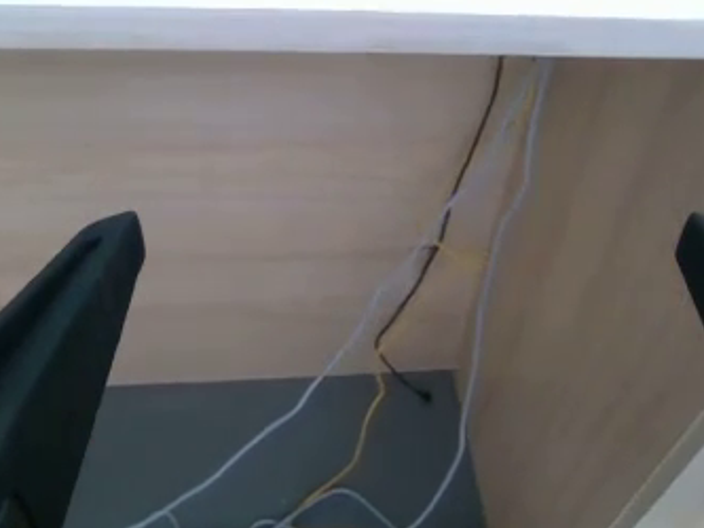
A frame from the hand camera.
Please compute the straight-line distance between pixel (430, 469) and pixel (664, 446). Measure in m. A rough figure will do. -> 0.60m.
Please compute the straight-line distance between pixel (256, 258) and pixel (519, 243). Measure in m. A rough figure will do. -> 0.38m.
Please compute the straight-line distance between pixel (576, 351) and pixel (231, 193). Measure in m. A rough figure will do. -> 0.48m.
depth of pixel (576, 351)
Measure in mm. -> 773mm.
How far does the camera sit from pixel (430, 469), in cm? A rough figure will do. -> 115cm.
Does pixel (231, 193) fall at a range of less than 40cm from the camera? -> No.
